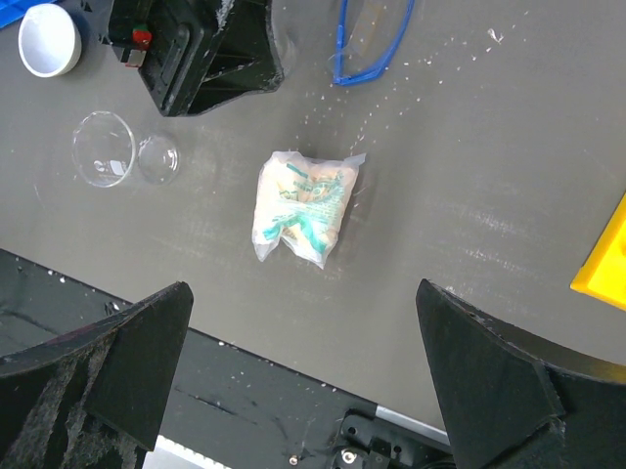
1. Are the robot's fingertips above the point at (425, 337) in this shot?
Yes.
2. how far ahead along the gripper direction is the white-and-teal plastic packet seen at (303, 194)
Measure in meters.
Roughly 0.141 m.
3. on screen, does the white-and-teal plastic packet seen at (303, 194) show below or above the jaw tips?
Above.
